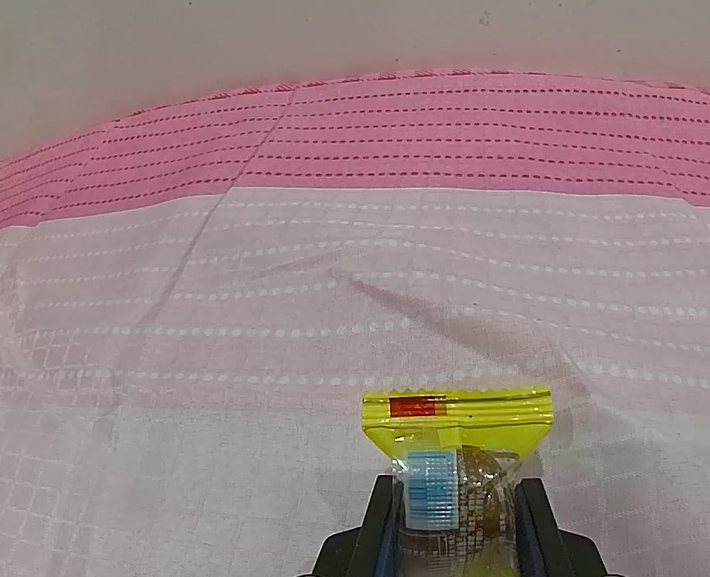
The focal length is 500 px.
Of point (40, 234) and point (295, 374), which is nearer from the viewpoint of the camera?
point (295, 374)

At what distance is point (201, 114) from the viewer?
344mm

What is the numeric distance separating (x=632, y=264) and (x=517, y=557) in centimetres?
13.2

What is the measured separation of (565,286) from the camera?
171 millimetres

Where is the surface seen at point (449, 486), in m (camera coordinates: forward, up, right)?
(0.097, -0.041, 0.019)

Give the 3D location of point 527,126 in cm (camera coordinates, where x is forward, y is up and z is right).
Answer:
(27.3, 9.7, 9.6)

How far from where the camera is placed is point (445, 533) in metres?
0.094

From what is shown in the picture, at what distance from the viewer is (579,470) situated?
4.64 inches

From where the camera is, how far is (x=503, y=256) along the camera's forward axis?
188mm

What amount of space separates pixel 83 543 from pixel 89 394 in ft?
0.194

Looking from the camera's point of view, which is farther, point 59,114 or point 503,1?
point 59,114

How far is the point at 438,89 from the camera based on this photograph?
313 millimetres

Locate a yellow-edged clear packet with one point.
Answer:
(456,515)

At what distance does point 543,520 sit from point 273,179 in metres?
0.214

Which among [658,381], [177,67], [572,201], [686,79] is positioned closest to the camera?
[658,381]

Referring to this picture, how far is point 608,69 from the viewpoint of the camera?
30.9 centimetres

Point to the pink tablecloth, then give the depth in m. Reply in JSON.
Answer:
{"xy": [542, 303], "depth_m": 0.166}

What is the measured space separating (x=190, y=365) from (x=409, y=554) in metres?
0.103

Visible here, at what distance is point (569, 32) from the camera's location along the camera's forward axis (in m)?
0.301
